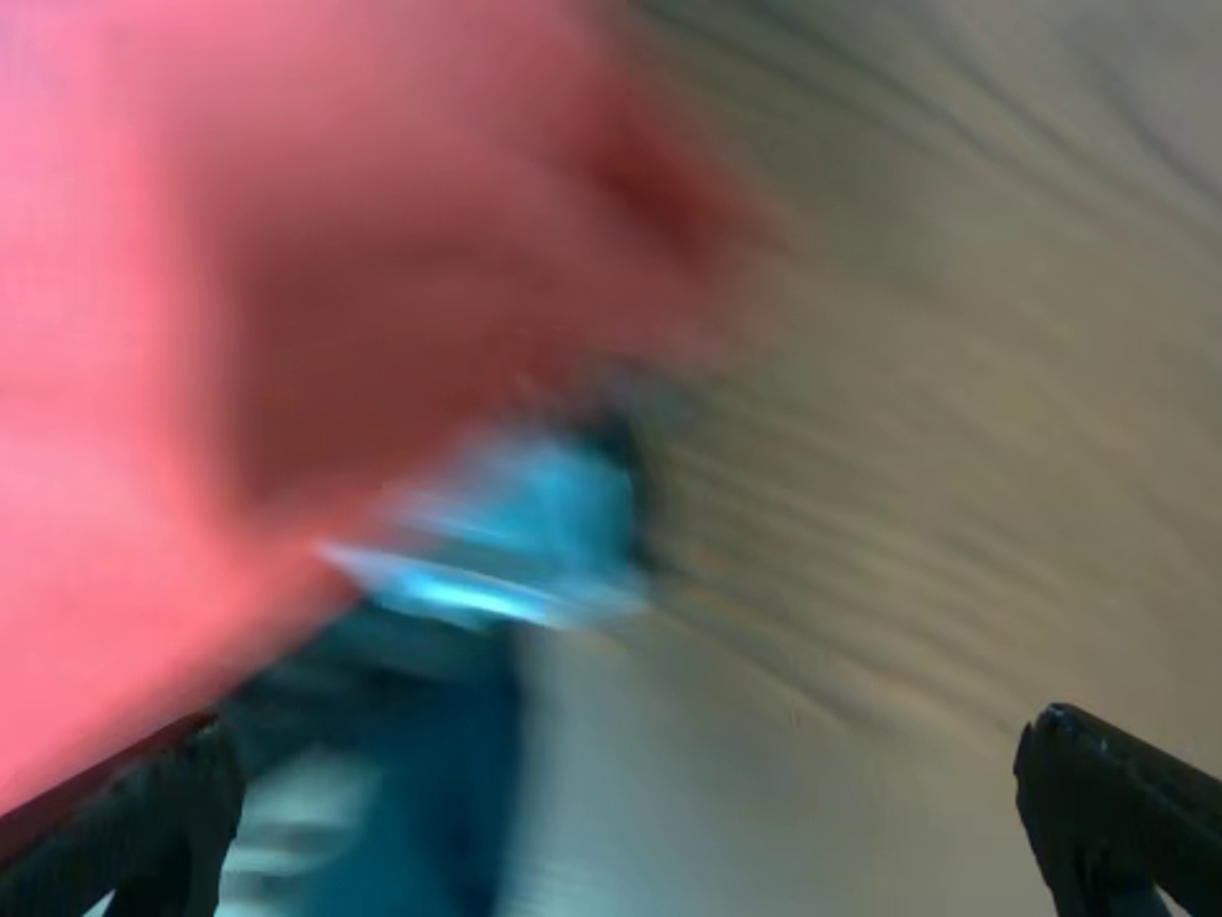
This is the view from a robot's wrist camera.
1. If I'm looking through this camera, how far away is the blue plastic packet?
Close to 20.7 cm.
